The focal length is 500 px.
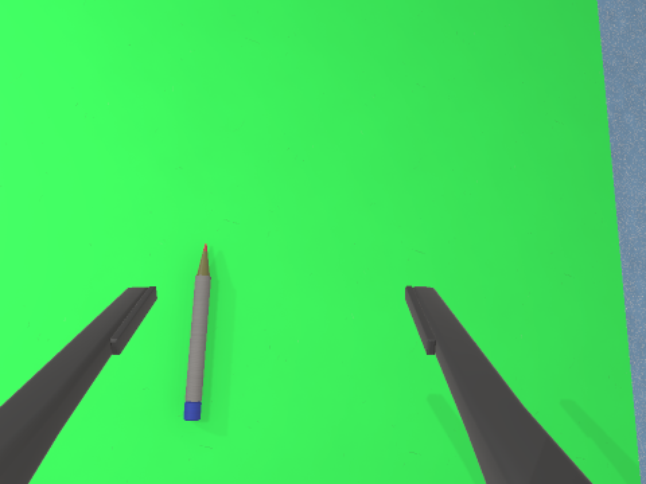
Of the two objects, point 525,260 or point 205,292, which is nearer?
point 205,292

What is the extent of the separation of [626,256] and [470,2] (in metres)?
1.359

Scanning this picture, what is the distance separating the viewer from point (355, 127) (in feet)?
1.547

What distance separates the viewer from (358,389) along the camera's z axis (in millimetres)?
414

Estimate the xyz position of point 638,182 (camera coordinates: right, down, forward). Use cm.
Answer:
(106.0, -20.1, 170.8)

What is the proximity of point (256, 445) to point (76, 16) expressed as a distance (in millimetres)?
372

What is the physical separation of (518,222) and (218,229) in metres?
0.301

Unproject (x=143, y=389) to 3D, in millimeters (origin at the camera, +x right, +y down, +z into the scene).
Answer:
(-130, 107, 360)

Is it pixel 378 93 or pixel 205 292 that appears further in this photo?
pixel 378 93

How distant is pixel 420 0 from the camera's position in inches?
21.05

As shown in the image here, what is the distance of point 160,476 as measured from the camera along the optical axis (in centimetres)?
35.1

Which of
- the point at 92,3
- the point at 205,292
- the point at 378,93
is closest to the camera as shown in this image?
the point at 205,292

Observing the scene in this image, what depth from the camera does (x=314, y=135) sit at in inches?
17.90

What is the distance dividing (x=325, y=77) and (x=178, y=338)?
0.271 metres

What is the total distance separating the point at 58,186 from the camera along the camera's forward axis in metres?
0.372

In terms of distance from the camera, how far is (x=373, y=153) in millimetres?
471

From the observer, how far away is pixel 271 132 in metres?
0.441
